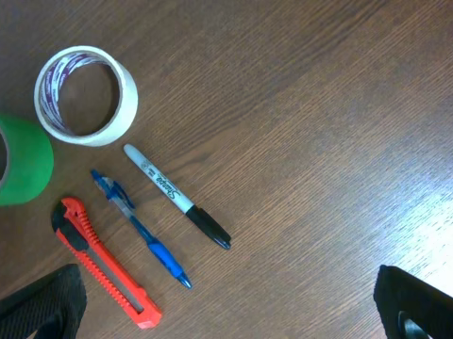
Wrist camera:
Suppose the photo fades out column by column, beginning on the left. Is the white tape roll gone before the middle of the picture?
yes
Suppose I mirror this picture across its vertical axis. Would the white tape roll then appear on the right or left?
right
